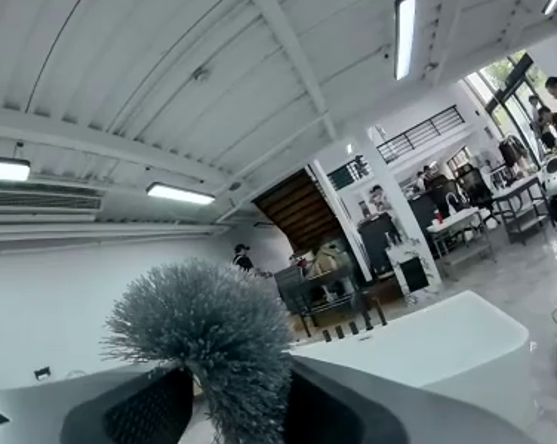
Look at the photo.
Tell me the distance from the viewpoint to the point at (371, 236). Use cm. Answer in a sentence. Looking through the camera, the point at (371, 236) is about 361.4 centimetres away.
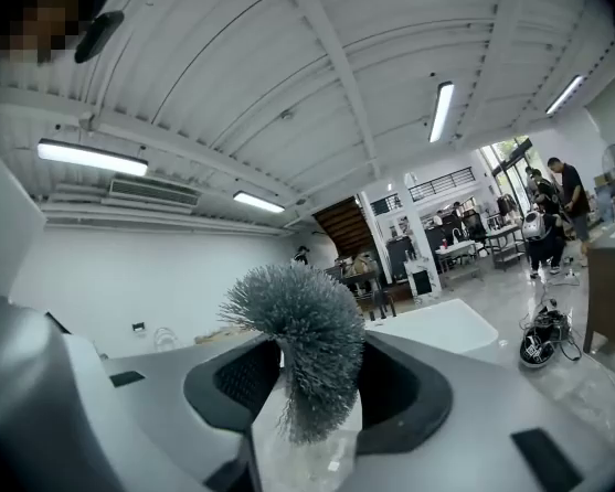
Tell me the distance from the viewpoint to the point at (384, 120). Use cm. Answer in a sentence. Looking through the camera, the point at (384, 120) is about 195.2 centimetres away.
